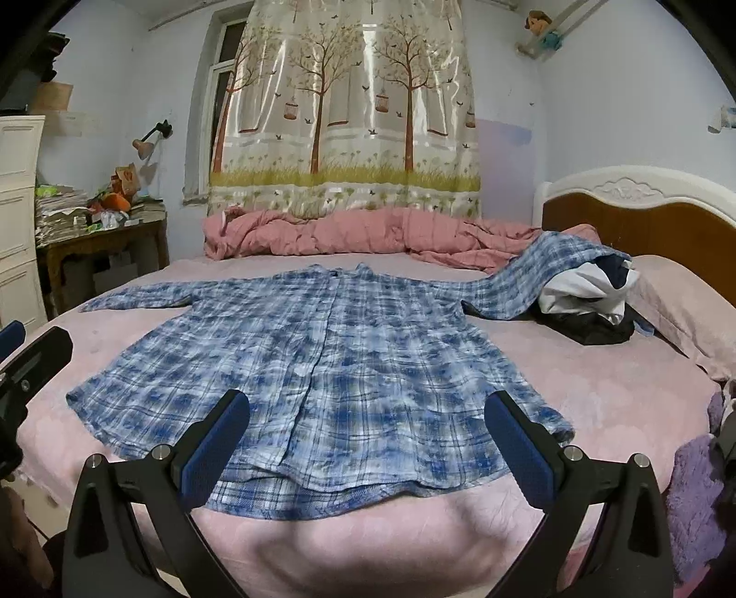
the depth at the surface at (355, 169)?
~133.3 cm
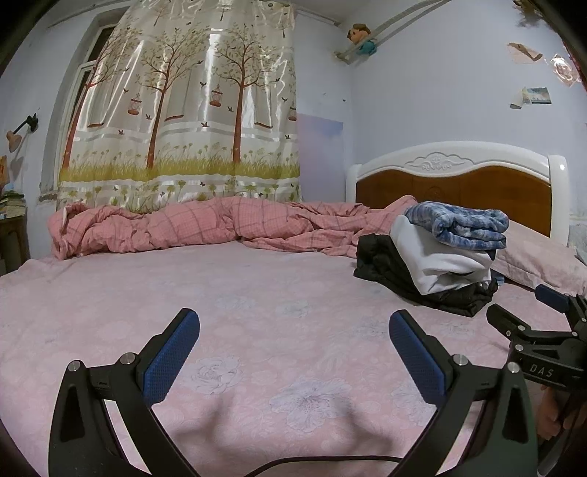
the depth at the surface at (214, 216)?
~98.9 cm
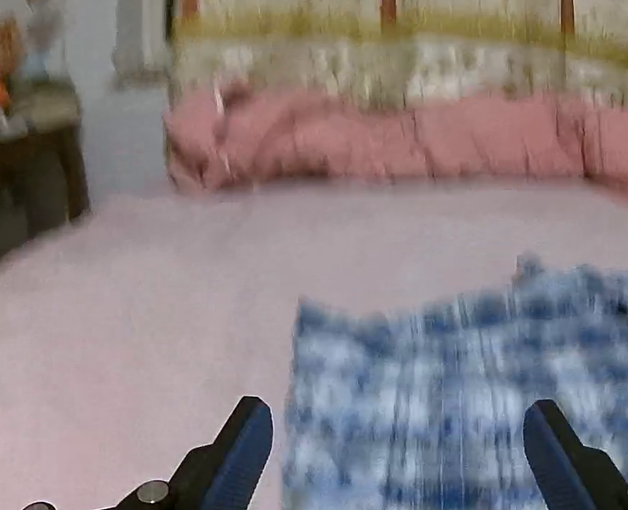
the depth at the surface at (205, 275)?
~48.8 cm
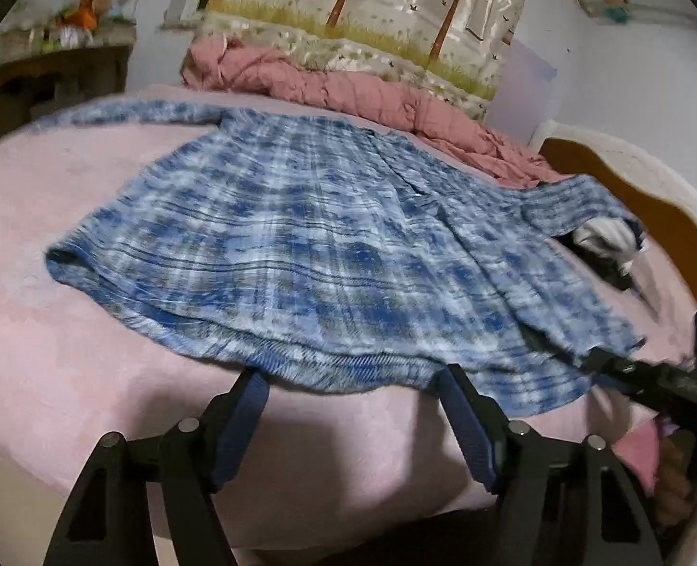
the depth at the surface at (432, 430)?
~11.5 cm
